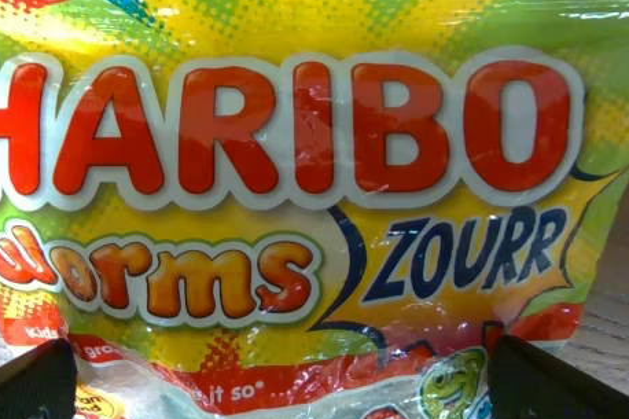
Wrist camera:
Lining my fingers up with the Haribo bag seen at (280, 162) takes a sideways move of 0.1 centimetres right.
The vertical component of the Haribo bag seen at (280, 162)'s offset from the gripper axis, in the wrist image, is 4.9 centimetres up.
